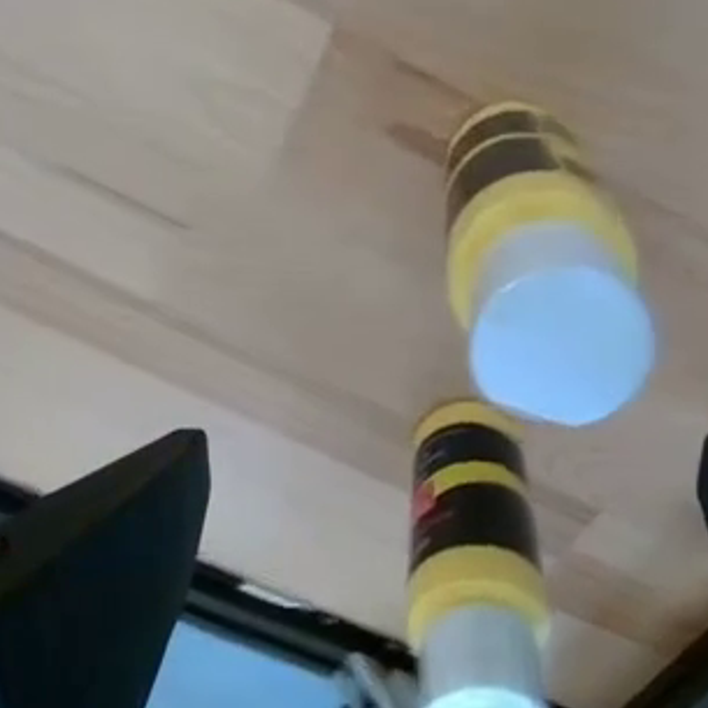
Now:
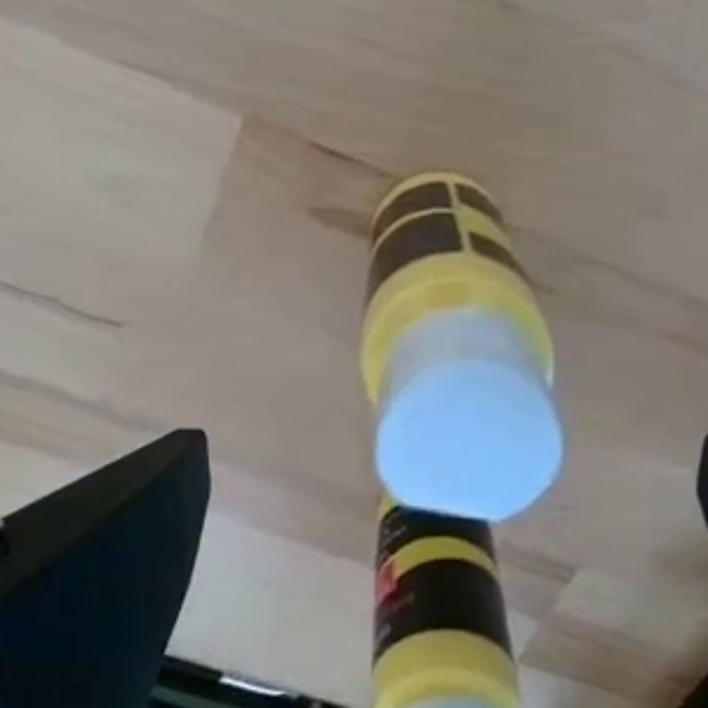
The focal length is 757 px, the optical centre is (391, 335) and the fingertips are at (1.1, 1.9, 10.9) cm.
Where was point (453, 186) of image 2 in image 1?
[537, 116]
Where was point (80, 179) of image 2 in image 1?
[162, 74]
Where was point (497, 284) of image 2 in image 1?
[590, 204]
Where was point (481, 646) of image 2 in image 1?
[517, 563]
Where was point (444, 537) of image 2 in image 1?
[486, 462]
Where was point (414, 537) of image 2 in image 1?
[455, 460]
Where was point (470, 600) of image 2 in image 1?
[508, 521]
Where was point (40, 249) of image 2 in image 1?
[113, 141]
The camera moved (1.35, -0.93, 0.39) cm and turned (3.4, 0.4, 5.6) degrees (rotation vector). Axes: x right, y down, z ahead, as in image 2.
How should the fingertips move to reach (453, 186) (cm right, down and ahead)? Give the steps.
In image 1: (537, 116)
Lens distortion: small
Without the rotation = (537, 116) rotated by (-3.4, -0.4, -5.6) degrees = (510, 151)
Disparity in x = 510 - 453 = 57 px
Pixels from centre = 510 - 391 = 119 px
Depth = (focal length × move right - pixels from centre × move ahead) / disparity = (757 × 1.35 - 119 × 0.39) / 57 = (1021.95 - 46.41) / 57 = 975.54 / 57 = 17.1 cm
Right of the camera = (x - centre x) × depth / focal length = (453 - 391) × 17.1 / 757 = 1.4 cm
Down from the camera = (y - centre y) × depth / focal length = (186 - 335) × 17.1 / 757 = -3.4 cm
From the fingertips = (right, down, depth) - fingertips = (1.4, -3.4, 17.1) - (1.1, 1.9, 10.9) = (0.3, -5.3, 6.2) cm
Between the fingers? no
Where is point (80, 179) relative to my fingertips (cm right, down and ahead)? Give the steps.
In image 1: (162, 74)
Lens distortion: small
Without the rotation = (162, 74) rotated by (-3.4, -0.4, -5.6) degrees = (138, 146)
Disparity in x = 138 - 80 = 58 px
Pixels from centre = 138 - 391 = -253 px
Depth = (focal length × move right - pixels from centre × move ahead) / disparity = (757 × 1.35 - (-253) × 0.39) / 58 = (1021.95 - (-98.67)) / 58 = 1120.62 / 58 = 19.3 cm
Right of the camera = (x - centre x) × depth / focal length = (80 - 391) × 19.3 / 757 = -7.9 cm
Down from the camera = (y - centre y) × depth / focal length = (179 - 335) × 19.3 / 757 = -4.0 cm
From the fingertips = (right, down, depth) - fingertips = (-7.9, -4.0, 19.3) - (1.1, 1.9, 10.9) = (-9.0, -5.9, 8.4) cm
Between the fingers? no
